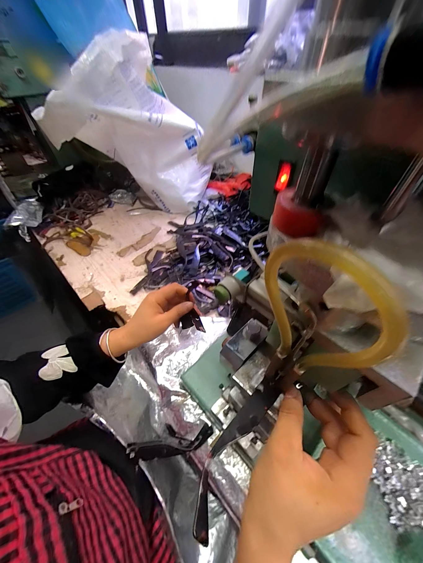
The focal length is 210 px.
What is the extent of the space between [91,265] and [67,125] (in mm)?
375

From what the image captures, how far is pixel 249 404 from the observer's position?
0.215 meters

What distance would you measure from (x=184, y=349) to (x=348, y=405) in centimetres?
32.6

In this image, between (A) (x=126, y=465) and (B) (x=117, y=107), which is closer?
(A) (x=126, y=465)

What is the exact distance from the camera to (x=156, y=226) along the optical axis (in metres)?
0.797

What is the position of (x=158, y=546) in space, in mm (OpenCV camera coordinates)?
(-76, 380, 295)

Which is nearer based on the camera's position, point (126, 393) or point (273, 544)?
point (273, 544)

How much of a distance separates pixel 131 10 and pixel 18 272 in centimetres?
182.7

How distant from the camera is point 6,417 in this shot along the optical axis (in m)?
0.261

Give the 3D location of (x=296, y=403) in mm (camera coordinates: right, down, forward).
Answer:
(82, 118, 199)

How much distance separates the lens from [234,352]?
0.855 feet

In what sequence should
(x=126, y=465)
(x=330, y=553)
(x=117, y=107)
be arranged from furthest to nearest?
(x=117, y=107) > (x=126, y=465) > (x=330, y=553)

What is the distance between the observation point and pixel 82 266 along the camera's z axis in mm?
641

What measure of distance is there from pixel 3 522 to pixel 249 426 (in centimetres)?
22.0

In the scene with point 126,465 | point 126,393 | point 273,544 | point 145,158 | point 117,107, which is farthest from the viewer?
point 145,158

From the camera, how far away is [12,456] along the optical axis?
0.230 meters

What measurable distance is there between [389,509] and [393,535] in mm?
23

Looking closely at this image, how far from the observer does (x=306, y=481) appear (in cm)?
15.7

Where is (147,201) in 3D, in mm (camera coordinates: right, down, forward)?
(-280, -350, 905)

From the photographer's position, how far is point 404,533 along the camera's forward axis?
25.0cm

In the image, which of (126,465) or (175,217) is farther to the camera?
(175,217)

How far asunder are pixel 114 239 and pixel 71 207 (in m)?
0.233

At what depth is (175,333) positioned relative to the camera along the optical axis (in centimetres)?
46.5
